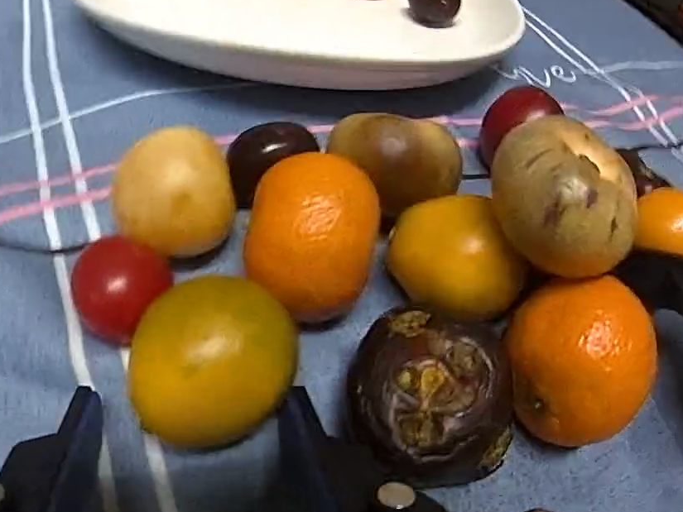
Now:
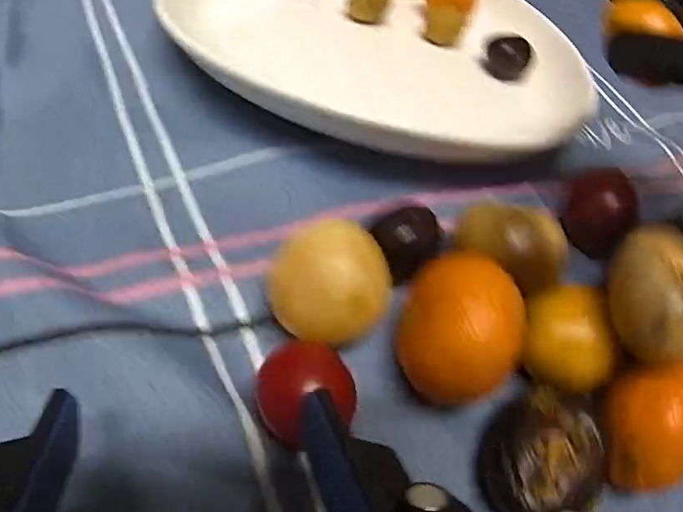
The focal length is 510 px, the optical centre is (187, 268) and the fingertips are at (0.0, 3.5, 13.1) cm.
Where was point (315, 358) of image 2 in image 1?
[126, 254]
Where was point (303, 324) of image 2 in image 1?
[128, 224]
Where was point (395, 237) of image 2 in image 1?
[261, 155]
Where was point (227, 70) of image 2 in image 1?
[125, 23]
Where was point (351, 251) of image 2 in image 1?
[184, 152]
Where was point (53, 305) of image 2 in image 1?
out of view
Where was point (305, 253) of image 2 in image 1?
[137, 157]
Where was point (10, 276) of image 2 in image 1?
out of view
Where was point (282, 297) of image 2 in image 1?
[115, 202]
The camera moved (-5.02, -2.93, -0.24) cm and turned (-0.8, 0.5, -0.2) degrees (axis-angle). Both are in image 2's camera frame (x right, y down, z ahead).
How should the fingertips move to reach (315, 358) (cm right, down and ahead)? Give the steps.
Match in image 1: (126, 254)
Lens distortion: small
With the camera's turn undone = (126, 254) rotated by (0.8, -0.5, 0.2) degrees = (122, 247)
Parallax in x = 122 - 315 = -193 px
Pixels from centre = 122 - 187 = -65 px
Depth = (focal length * move right - pixels from centre * move ahead) / parallax = (510 * (-5.02) - (-65) * (-0.24)) / (-193) = (-2560.2 - 15.6) / (-193) = -2575.8 / (-193) = 13.3 cm
Right of the camera = (x - centre x) * depth / focal length = (315 - 187) * 13.3 / 510 = 3.3 cm
Down from the camera = (y - centre y) * depth / focal length = (358 - 268) * 13.3 / 510 = 2.3 cm
Offset = (right, down, depth) - fingertips = (3.3, 2.3, 13.3) - (0.0, 3.5, 13.1) = (3.3, -1.2, 0.2) cm
Is that point where the fingertips would close? maybe
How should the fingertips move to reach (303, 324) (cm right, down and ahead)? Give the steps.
Match in image 1: (128, 224)
Lens distortion: small
With the camera's turn undone = (128, 224) rotated by (0.8, -0.5, 0.2) degrees = (124, 217)
Parallax in x = 124 - 303 = -179 px
Pixels from centre = 124 - 187 = -63 px
Depth = (focal length * move right - pixels from centre * move ahead) / parallax = (510 * (-5.02) - (-63) * (-0.24)) / (-179) = (-2560.2 - 15.12) / (-179) = -2575.32 / (-179) = 14.4 cm
Right of the camera = (x - centre x) * depth / focal length = (303 - 187) * 14.4 / 510 = 3.3 cm
Down from the camera = (y - centre y) * depth / focal length = (324 - 268) * 14.4 / 510 = 1.6 cm
Offset = (right, down, depth) - fingertips = (3.3, 1.6, 14.4) - (0.0, 3.5, 13.1) = (3.3, -1.9, 1.3) cm
Is that point where the fingertips would close? no
